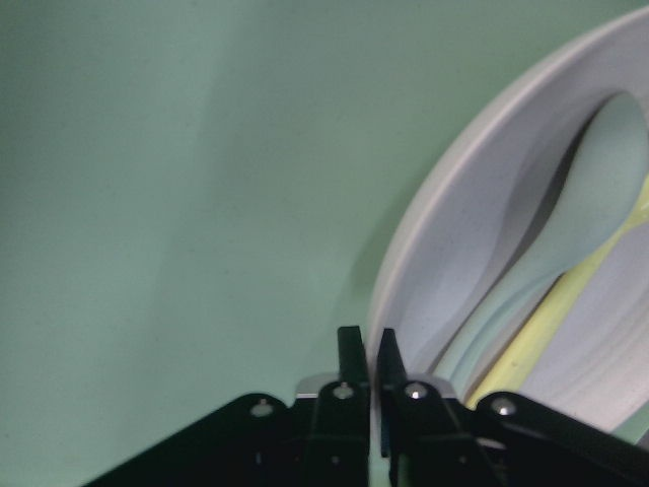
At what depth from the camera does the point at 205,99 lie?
0.13m

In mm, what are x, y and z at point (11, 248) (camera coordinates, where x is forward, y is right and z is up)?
(130, -88, -2)

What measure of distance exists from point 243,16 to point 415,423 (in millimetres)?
108

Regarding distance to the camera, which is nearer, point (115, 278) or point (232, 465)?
point (232, 465)

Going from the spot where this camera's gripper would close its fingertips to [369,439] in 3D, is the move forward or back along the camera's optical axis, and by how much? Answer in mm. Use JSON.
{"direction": "back", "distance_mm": 62}

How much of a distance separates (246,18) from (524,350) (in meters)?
0.16

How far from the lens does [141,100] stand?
12.4 cm

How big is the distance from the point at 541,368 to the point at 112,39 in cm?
21.3

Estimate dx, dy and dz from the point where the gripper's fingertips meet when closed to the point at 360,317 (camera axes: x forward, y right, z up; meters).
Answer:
(0.024, -0.001, 0.010)

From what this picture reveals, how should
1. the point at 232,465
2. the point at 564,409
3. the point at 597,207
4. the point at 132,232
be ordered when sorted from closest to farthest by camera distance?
1. the point at 232,465
2. the point at 132,232
3. the point at 597,207
4. the point at 564,409

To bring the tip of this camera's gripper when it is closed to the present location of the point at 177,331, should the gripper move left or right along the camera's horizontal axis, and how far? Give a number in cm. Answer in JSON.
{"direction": "left", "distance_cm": 6.4}

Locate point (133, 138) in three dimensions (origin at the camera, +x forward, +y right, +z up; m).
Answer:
(0.128, -0.054, 0.028)

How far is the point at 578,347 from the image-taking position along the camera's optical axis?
0.732 ft

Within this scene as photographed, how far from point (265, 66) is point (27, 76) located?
58 millimetres

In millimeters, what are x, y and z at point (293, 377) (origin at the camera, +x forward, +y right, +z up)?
(186, -15, -53)

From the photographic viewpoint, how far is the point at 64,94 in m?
0.12

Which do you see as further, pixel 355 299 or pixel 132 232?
pixel 355 299

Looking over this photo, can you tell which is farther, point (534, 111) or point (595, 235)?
point (595, 235)

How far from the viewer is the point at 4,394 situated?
0.15 m

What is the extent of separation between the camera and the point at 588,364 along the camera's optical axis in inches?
9.00

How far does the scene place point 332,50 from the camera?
0.442 feet

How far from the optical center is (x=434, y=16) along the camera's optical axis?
0.14 metres

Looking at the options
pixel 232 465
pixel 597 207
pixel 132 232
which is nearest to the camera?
pixel 232 465

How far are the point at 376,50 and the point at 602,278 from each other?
0.14 metres

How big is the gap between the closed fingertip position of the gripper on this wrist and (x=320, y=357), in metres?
0.03

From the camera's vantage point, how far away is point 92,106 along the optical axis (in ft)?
0.40

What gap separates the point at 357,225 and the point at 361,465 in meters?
0.09
